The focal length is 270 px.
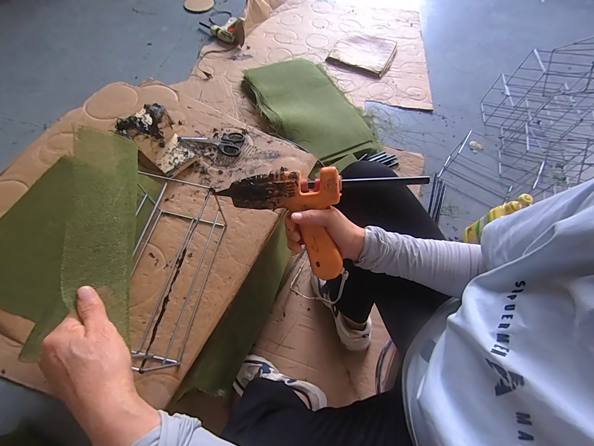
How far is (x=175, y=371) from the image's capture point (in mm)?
421

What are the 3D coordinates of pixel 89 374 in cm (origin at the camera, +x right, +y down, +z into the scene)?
(-17.2, 12.6, 22.2)

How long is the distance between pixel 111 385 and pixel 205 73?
1277 millimetres

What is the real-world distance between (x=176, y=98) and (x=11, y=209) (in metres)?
0.408

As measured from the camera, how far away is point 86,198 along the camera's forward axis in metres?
0.279

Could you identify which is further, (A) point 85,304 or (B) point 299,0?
(B) point 299,0

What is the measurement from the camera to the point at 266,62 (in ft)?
4.161

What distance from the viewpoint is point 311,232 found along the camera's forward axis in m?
0.381

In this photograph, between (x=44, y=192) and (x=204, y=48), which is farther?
(x=204, y=48)

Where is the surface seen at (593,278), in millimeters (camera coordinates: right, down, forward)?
(223, 42, 201)

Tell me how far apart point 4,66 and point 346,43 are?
1554mm

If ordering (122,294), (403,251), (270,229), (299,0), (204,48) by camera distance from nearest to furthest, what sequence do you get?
(122,294) → (403,251) → (270,229) → (204,48) → (299,0)

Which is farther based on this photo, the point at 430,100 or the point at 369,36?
the point at 369,36

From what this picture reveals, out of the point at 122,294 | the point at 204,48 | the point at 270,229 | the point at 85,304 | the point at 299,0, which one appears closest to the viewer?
the point at 85,304

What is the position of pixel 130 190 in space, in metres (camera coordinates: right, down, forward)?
(-0.208, -0.040, 0.335)

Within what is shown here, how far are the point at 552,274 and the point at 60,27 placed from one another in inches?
77.59

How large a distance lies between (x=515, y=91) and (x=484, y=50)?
505mm

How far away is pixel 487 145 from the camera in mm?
1073

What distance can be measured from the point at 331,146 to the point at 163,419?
92.2cm

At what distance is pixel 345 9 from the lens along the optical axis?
1470 millimetres

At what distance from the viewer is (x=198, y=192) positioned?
0.555 metres

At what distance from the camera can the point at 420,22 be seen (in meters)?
1.442

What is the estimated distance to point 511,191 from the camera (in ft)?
3.208
